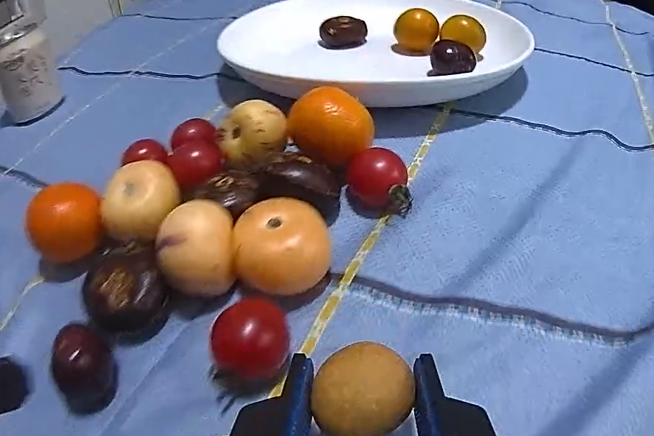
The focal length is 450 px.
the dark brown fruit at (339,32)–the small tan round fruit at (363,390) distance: 13 inches
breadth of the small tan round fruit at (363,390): 1 inch
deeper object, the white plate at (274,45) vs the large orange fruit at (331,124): the white plate
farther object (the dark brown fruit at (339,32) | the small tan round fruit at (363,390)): the dark brown fruit
